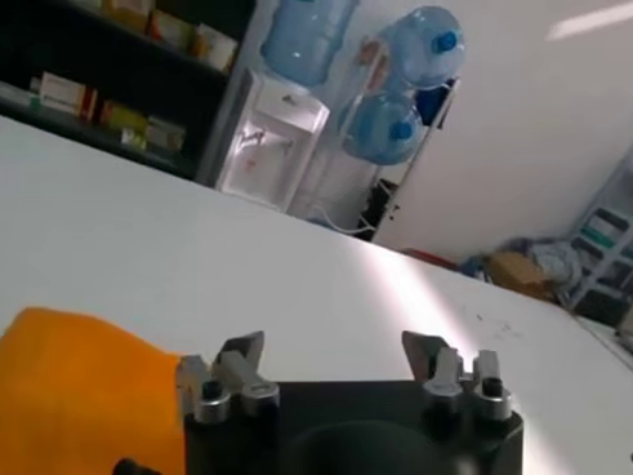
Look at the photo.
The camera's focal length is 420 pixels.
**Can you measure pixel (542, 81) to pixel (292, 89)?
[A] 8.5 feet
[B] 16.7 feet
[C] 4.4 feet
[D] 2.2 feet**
C

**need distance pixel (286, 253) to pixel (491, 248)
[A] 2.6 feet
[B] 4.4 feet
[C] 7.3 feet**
C

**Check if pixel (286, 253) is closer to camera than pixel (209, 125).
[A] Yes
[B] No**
A

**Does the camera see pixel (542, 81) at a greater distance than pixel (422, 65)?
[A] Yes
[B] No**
A

